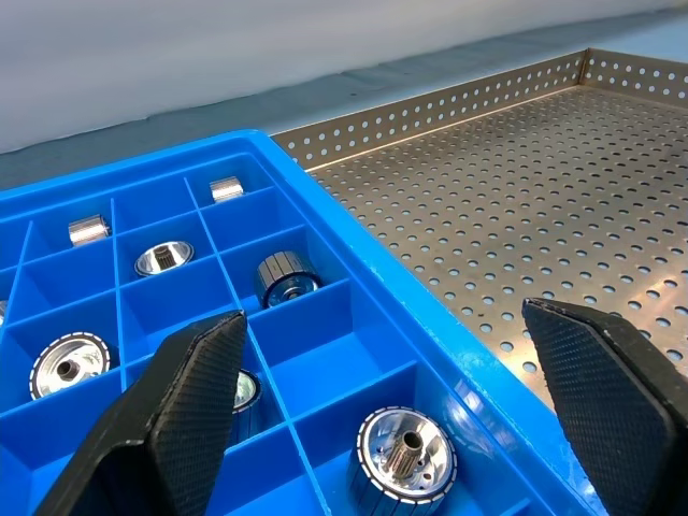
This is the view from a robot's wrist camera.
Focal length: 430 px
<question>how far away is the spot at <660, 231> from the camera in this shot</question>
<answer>28.0 centimeters</answer>
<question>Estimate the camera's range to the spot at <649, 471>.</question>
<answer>6.2 centimeters</answer>
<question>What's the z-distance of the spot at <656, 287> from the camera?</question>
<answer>24.2 centimeters</answer>
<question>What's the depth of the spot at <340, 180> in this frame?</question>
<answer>38.3 centimeters</answer>
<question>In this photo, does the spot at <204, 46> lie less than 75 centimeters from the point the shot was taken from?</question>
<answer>yep</answer>
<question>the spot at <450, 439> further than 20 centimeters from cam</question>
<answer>nope</answer>
